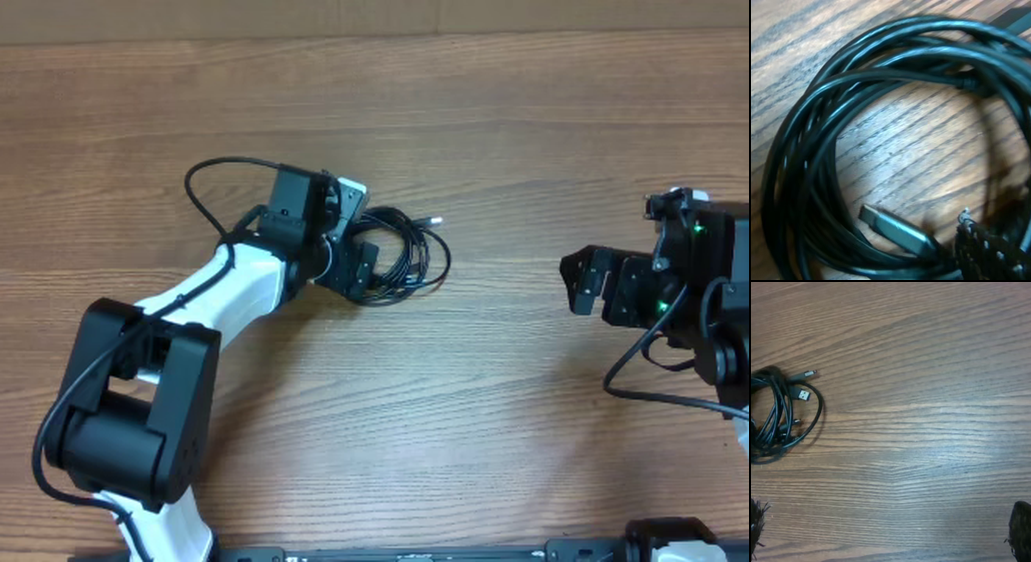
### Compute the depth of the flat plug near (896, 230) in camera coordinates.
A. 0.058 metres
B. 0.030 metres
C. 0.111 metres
C

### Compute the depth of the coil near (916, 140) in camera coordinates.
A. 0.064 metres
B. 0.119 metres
B

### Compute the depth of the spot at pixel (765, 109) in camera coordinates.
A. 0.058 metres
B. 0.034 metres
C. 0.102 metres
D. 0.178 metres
C

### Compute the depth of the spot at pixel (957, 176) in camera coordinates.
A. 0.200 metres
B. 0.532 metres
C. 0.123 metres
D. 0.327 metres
C

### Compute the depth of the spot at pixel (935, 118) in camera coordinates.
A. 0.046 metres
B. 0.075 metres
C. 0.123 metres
C

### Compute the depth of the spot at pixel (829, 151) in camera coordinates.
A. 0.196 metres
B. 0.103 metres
B

